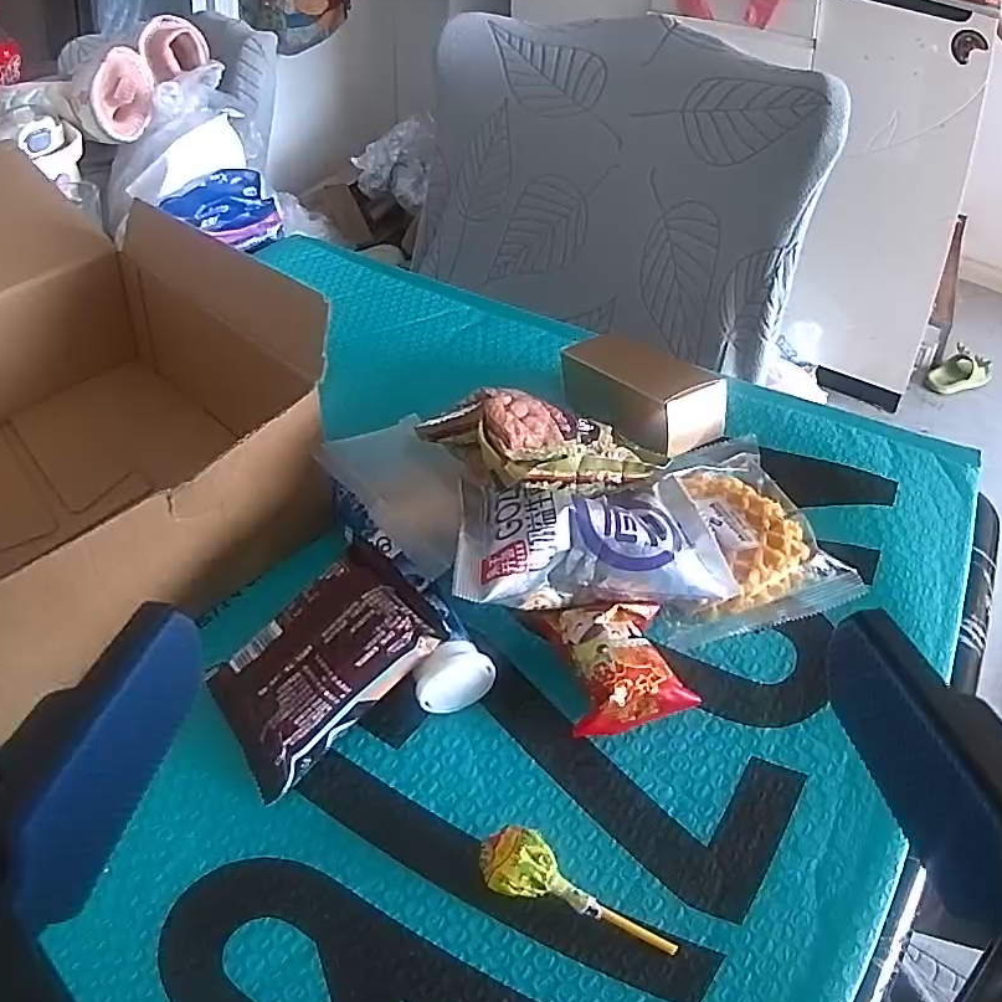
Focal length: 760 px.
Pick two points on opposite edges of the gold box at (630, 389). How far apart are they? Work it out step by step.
Real size ≈ 10.7 cm
Opposite edges: (561, 357), (724, 434)
Size in the image = √((724 − 561)² + (434 − 357)²) = 180 px
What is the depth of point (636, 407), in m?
0.409
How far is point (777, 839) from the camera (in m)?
0.238
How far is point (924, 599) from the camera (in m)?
0.326
